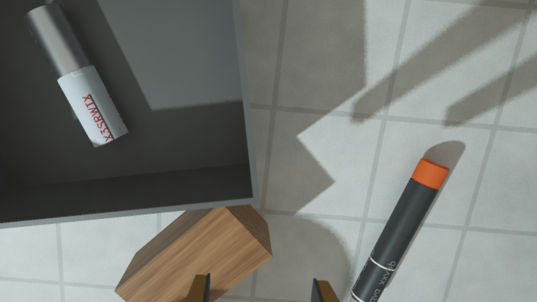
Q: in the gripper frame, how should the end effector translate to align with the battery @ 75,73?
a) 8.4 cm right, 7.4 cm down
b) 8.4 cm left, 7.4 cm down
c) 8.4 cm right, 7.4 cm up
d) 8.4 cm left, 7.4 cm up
d)

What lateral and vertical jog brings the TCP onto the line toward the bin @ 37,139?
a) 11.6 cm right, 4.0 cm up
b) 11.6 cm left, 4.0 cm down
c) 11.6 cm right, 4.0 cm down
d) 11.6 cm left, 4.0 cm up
d)

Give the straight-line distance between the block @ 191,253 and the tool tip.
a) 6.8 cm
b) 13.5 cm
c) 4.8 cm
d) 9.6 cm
c)

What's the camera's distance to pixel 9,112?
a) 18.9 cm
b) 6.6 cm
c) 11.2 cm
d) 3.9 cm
a)

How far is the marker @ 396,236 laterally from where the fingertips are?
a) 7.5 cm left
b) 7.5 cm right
b)

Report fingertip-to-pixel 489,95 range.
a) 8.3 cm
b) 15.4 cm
b)

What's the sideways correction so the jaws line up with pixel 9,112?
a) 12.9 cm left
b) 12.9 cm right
a)

